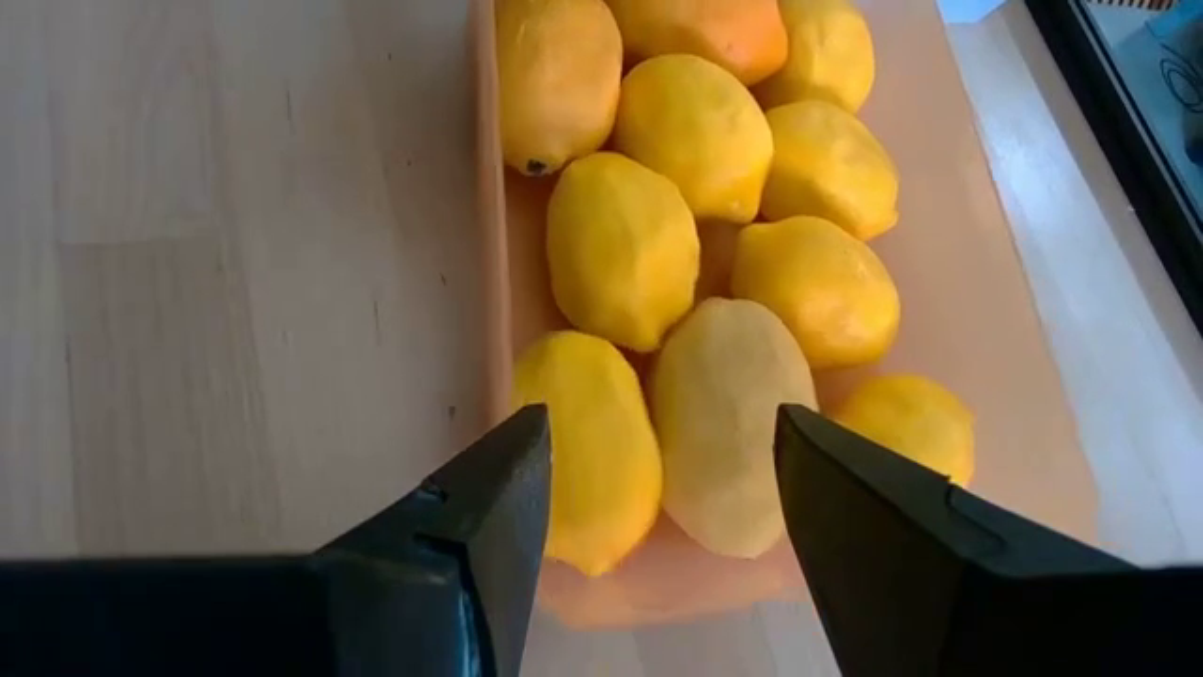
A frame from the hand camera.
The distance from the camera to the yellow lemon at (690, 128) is 21 cm.
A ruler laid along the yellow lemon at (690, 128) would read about 6 cm.
